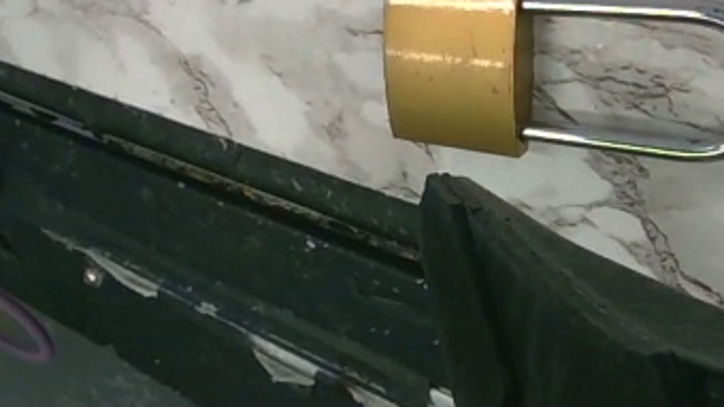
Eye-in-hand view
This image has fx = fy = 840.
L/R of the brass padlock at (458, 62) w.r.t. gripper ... Right.
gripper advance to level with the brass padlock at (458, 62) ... 9.1 centimeters.
